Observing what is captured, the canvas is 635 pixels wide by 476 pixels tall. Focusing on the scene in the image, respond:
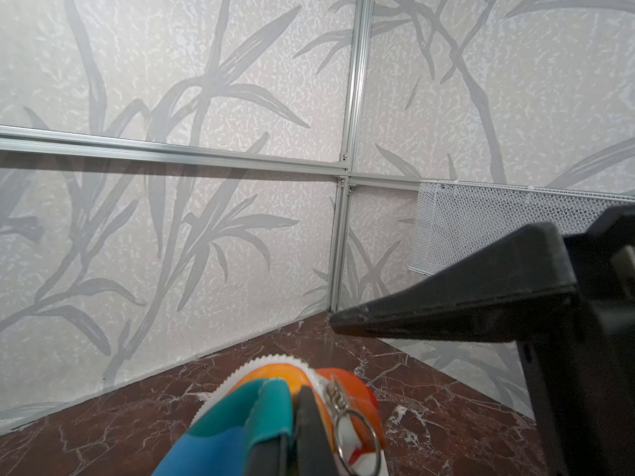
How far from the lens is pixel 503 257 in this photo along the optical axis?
0.100 m

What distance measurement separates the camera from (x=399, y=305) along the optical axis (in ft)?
0.367

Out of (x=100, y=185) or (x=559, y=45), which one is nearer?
(x=100, y=185)

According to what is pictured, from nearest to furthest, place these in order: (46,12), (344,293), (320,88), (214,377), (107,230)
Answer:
(46,12) < (107,230) < (214,377) < (320,88) < (344,293)

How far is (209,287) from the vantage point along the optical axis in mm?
658

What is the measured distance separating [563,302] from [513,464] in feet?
1.780

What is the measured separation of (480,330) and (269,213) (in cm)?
65.0

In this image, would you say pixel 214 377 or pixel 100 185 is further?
pixel 214 377

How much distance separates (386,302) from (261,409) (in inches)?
2.15

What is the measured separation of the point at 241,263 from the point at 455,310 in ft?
2.123

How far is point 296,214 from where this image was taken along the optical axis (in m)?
0.814

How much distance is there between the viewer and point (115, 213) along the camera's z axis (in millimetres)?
493

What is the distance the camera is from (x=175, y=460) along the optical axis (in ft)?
0.296

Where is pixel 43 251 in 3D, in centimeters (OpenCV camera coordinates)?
(-41.5, 1.9, 42.8)

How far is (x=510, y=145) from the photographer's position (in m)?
0.655

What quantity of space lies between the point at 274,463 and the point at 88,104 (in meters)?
0.554

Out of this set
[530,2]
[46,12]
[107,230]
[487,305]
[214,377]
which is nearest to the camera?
[487,305]

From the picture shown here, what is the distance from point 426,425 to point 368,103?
703 mm

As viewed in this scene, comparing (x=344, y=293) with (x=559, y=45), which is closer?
(x=559, y=45)

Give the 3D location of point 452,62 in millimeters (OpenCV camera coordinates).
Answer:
(291, -360, 707)

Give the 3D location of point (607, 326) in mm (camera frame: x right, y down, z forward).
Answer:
(70, 20, 85)

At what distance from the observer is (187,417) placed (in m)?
0.477

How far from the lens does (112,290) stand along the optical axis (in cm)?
51.1
